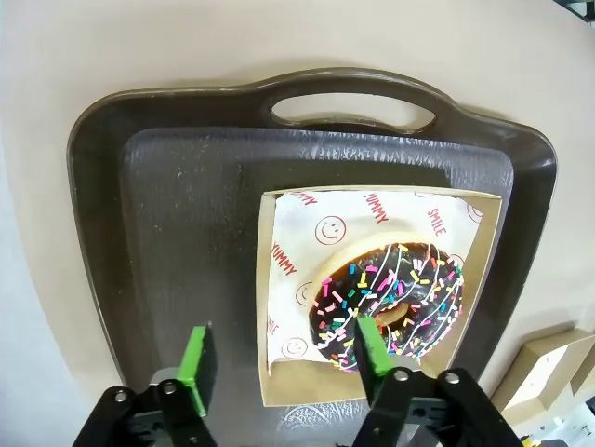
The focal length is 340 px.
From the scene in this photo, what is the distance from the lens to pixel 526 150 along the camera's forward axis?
17.9 cm

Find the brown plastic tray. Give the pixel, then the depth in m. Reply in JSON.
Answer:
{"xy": [177, 233], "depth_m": 0.186}

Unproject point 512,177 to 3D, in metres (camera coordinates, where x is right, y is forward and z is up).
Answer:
(0.150, 0.199, 0.035)

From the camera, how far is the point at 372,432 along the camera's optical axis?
0.231ft

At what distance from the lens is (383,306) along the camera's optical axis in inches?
6.63

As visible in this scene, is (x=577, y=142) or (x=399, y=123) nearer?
(x=399, y=123)

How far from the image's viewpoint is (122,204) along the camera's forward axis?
6.86 inches

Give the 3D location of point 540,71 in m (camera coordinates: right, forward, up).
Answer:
(0.171, 0.172, 0.109)

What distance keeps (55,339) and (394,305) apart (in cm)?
25.0

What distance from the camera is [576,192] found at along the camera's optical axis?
0.711 feet

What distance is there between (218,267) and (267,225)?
43mm

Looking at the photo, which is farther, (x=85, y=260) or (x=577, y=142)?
(x=577, y=142)

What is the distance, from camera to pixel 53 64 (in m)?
0.14

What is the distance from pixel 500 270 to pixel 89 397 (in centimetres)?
36.3

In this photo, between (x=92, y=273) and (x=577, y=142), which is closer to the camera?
(x=92, y=273)

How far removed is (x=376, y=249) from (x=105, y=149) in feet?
0.49

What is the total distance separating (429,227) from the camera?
7.21 inches

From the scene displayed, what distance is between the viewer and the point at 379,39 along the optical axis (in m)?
0.16
